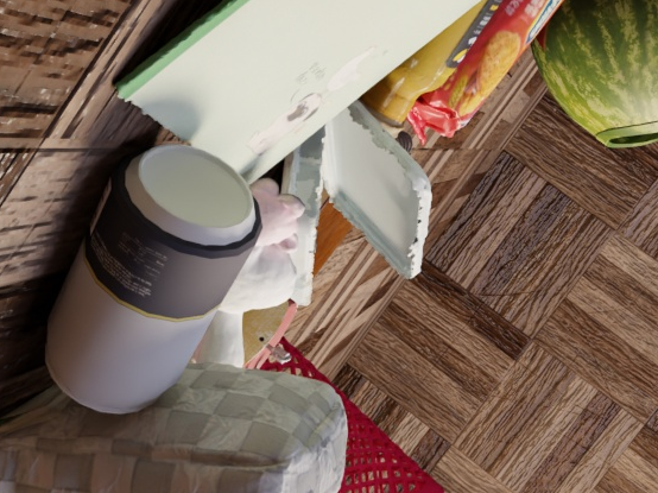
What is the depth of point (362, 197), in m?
0.622
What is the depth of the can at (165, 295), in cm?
47.1
